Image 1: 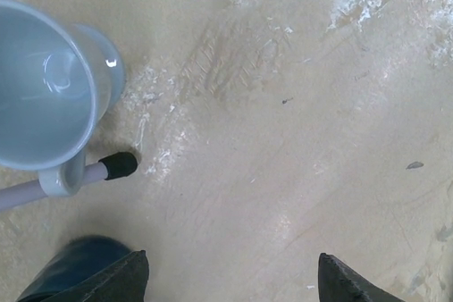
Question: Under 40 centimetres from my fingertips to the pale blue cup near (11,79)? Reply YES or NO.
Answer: YES.

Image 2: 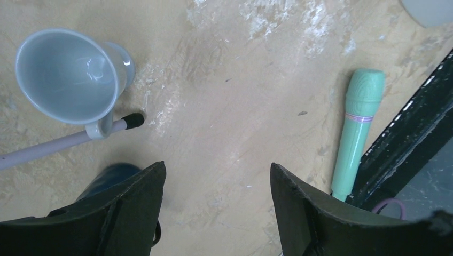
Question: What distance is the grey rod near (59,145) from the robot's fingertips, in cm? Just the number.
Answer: 19.6

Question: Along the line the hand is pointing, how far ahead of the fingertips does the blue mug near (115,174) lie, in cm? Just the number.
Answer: 8.1

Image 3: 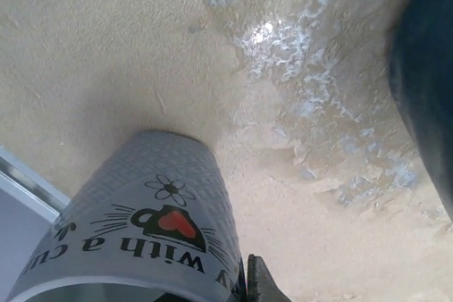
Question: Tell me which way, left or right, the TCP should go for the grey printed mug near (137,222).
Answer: left

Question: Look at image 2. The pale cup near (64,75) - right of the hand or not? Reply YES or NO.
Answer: NO.

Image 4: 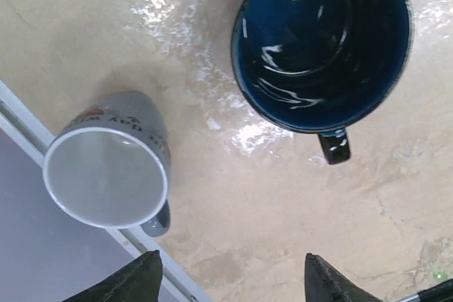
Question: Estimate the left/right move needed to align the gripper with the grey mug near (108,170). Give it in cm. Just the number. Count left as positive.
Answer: +8.3

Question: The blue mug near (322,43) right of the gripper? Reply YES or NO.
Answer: YES.

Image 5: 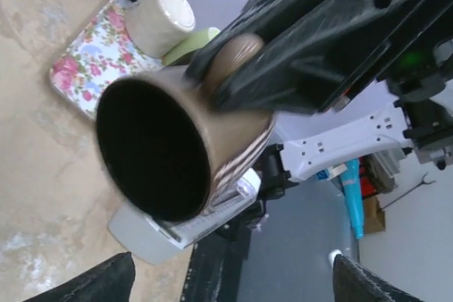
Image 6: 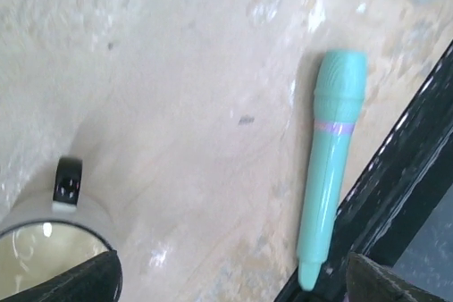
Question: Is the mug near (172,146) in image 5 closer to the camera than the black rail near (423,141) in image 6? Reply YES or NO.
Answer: YES.

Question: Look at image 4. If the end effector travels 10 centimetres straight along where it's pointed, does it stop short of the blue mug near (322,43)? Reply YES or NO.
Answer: YES.

